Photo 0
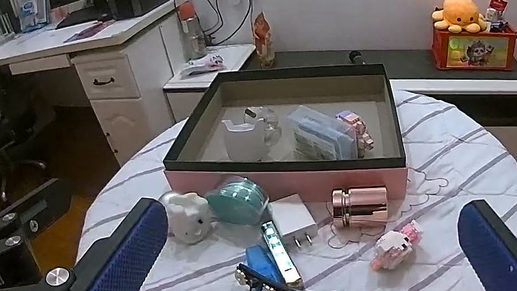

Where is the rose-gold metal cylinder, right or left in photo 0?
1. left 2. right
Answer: 2
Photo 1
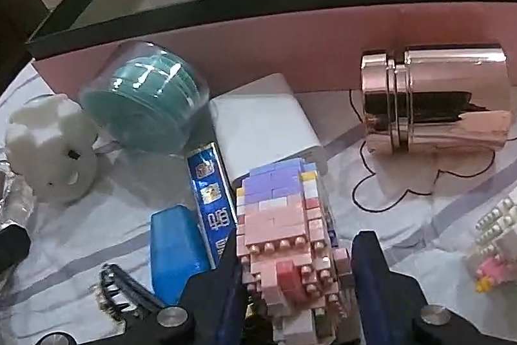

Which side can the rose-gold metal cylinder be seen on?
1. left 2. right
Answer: 2
